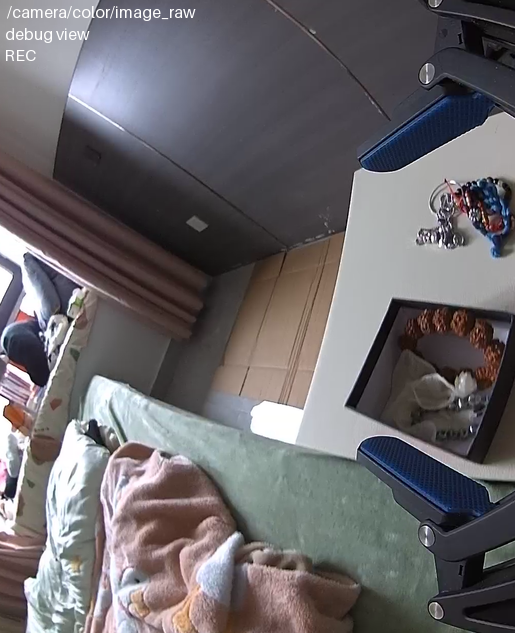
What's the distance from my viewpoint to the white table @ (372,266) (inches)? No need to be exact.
15 inches

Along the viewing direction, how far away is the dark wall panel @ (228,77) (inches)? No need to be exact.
27 inches

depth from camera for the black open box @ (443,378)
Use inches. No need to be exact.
8 inches

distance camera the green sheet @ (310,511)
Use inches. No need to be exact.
11 inches

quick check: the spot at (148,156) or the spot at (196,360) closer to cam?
The spot at (148,156)

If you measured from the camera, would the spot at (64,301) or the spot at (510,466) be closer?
The spot at (510,466)

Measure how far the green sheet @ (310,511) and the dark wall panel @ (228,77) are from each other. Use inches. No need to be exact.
38 inches

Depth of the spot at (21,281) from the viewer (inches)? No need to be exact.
78 inches

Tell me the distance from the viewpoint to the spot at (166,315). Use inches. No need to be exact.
63 inches

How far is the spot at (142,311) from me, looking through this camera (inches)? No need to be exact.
60 inches

